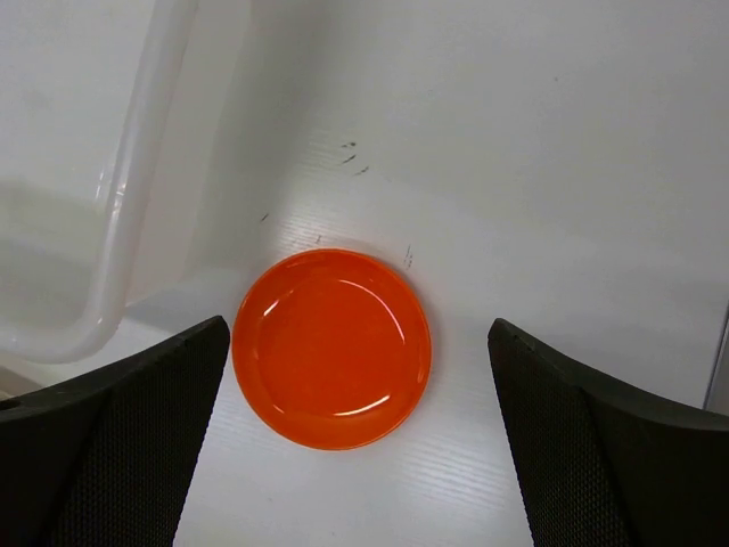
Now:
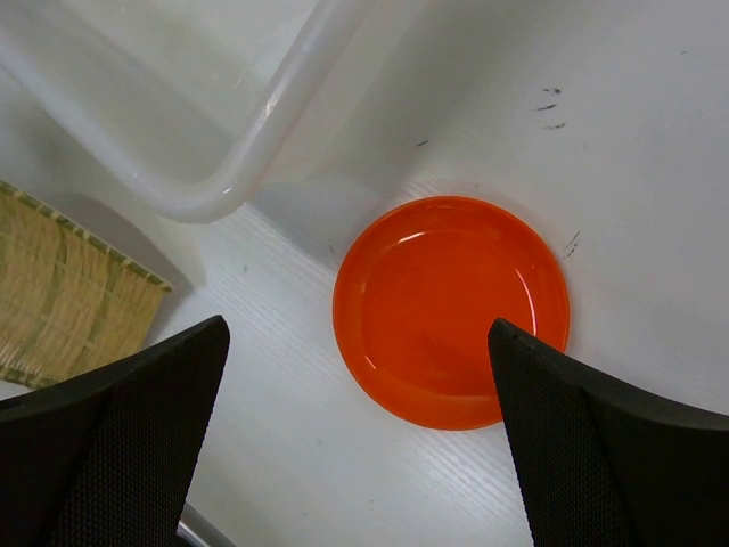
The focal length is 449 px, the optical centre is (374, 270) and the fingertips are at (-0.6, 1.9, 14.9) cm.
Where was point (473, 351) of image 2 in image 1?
[364, 370]
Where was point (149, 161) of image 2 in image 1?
[23, 321]
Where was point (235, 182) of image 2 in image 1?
[103, 312]
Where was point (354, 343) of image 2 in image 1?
[264, 400]
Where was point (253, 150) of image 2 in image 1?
[109, 281]
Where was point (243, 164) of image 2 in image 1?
[105, 295]
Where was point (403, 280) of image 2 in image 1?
[287, 335]
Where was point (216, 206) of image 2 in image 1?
[96, 337]
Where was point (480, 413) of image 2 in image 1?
[386, 417]
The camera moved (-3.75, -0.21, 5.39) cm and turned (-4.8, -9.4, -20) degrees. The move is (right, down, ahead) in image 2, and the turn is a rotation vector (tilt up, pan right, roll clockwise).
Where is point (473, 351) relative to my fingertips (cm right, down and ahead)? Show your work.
In image 1: (364, 370)
Lens distortion: small
Corrected for the turn = (364, 370) rotated by (4.8, 9.4, 20) degrees = (409, 335)
Shift in x = 409 - 473 = -64 px
Pixels from centre = 409 - 374 = 35 px
Depth = (focal length · move right - pixels from centre · move ahead) / shift = (449 · (-3.75) - 35 · 5.39) / (-64) = (-1683.75 - 188.65) / (-64) = -1872.4 / (-64) = 29.3 cm
Right of the camera = (x - centre x) · depth / focal length = (473 - 374) · 29.3 / 449 = 6.5 cm
Down from the camera = (y - centre y) · depth / focal length = (351 - 270) · 29.3 / 449 = 5.3 cm
Offset = (right, down, depth) - fingertips = (6.5, 5.3, 29.3) - (-0.6, 1.9, 14.9) = (7.1, 3.4, 14.4) cm
Between the fingers? no
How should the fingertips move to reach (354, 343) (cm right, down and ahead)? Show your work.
In image 1: (264, 400)
Lens distortion: small
Corrected for the turn = (264, 400) rotated by (4.8, 9.4, 20) degrees = (310, 327)
Shift in x = 310 - 354 = -44 px
Pixels from centre = 310 - 374 = -64 px
Depth = (focal length · move right - pixels from centre · move ahead) / shift = (449 · (-3.75) - (-64) · 5.39) / (-44) = (-1683.75 - (-344.96)) / (-44) = -1338.79 / (-44) = 30.4 cm
Right of the camera = (x - centre x) · depth / focal length = (354 - 374) · 30.4 / 449 = -1.4 cm
Down from the camera = (y - centre y) · depth / focal length = (343 - 270) · 30.4 / 449 = 4.9 cm
Offset = (right, down, depth) - fingertips = (-1.4, 4.9, 30.4) - (-0.6, 1.9, 14.9) = (-0.8, 3.0, 15.5) cm
Between the fingers? no
